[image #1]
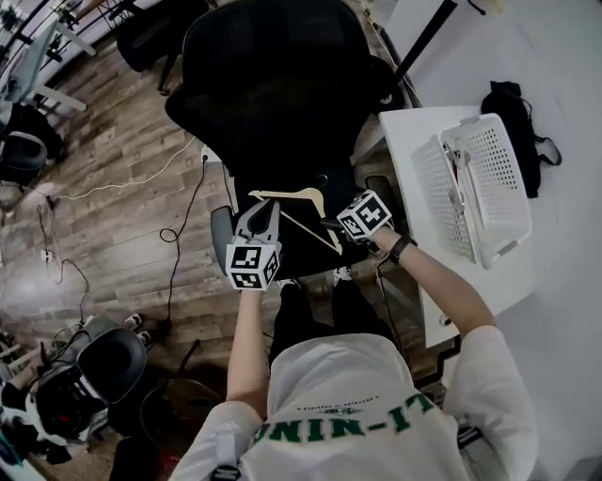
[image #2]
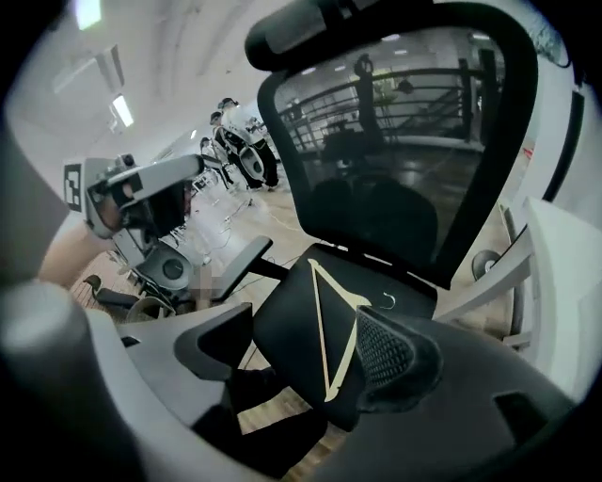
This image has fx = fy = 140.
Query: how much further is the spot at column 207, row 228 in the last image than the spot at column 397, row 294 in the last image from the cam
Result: 96.0in
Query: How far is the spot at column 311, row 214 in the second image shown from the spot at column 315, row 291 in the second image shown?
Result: 9.7in
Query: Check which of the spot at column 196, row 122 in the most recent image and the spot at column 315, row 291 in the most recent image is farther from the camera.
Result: the spot at column 196, row 122 in the most recent image
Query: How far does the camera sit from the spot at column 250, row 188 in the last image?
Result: 120.3in
